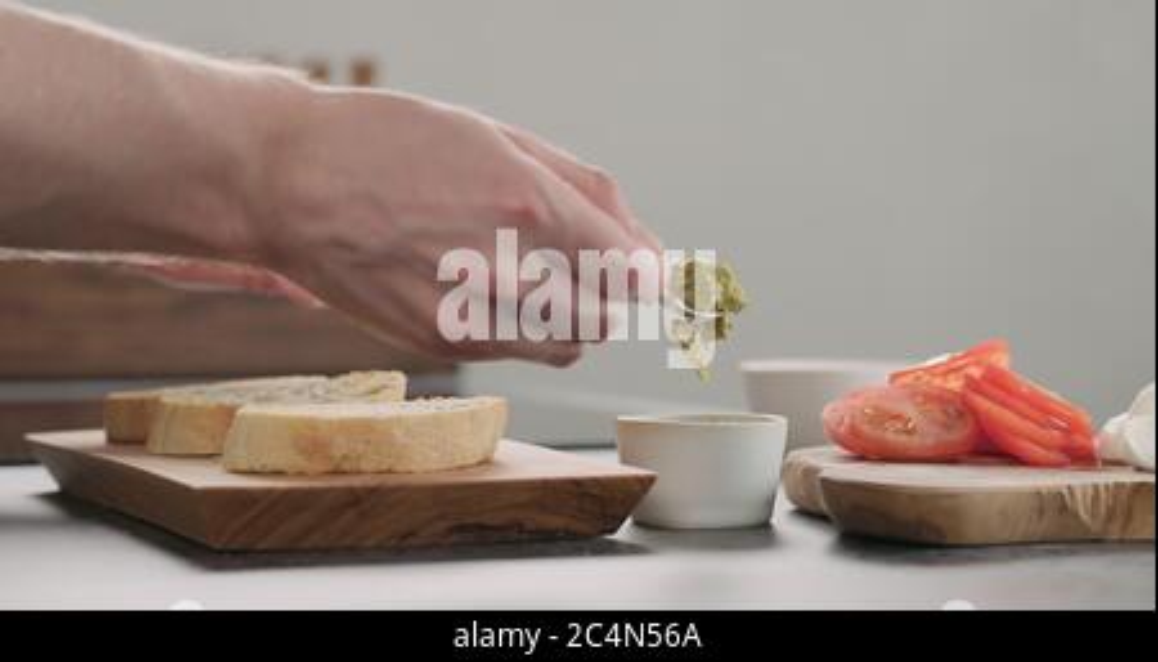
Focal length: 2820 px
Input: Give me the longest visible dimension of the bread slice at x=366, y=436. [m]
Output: 0.12
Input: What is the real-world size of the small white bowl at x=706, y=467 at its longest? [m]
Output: 0.07
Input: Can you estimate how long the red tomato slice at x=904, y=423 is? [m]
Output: 0.07
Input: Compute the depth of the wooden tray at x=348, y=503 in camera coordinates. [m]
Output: 1.17
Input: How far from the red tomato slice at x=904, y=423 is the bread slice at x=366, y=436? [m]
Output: 0.25
